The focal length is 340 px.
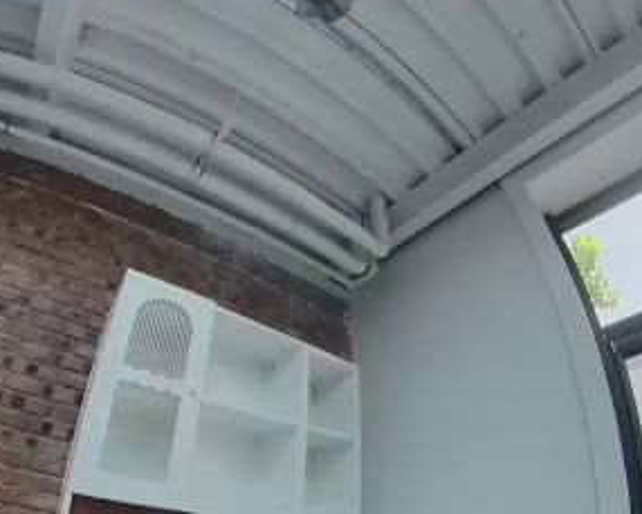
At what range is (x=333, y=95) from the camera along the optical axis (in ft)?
5.56

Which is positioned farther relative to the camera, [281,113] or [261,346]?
[281,113]

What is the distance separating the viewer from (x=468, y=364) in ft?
4.61

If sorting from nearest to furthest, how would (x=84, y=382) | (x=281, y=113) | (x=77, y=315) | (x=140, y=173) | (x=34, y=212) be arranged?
(x=84, y=382) < (x=77, y=315) < (x=34, y=212) < (x=140, y=173) < (x=281, y=113)

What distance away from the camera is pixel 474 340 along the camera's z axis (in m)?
1.44

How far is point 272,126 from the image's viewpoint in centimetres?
176.5

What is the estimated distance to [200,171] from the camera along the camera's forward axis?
56.32 inches

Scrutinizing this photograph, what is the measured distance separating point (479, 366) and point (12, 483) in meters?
1.76

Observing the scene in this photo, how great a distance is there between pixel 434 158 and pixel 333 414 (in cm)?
144.2

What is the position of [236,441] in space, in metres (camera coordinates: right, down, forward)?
(-0.291, 0.673, 1.094)

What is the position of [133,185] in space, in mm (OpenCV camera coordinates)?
(-865, -392, 1514)

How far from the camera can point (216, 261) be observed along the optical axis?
1634 millimetres

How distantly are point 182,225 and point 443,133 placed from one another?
1409 mm

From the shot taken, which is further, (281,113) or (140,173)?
(281,113)

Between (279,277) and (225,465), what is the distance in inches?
42.65

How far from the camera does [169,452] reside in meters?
0.70

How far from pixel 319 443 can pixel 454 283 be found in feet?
3.24

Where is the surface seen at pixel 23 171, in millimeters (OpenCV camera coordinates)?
(-1253, -485, 1189)

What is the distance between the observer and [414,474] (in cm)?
125.9

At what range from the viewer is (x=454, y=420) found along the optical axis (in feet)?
4.25

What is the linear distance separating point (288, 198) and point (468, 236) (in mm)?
904

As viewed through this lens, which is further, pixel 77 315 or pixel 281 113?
pixel 281 113

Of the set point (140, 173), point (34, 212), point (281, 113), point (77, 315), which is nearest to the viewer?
point (77, 315)
